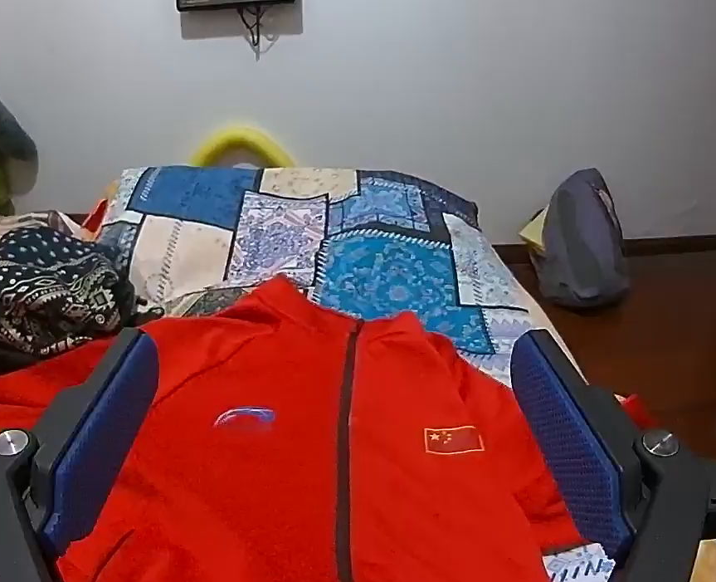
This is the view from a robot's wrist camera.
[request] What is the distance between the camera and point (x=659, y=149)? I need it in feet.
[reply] roughly 5.5 feet
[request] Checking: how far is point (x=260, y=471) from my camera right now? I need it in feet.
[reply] roughly 1.4 feet
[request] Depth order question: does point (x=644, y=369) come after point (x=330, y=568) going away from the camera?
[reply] yes
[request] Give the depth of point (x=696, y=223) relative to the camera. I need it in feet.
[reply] roughly 6.1 feet
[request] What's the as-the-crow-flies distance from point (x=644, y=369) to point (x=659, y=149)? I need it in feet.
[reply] roughly 3.0 feet
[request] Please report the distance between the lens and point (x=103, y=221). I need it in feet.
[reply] roughly 2.8 feet
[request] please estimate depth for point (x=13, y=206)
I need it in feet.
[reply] roughly 5.8 feet
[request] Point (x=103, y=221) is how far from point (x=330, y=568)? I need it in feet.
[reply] roughly 2.5 feet
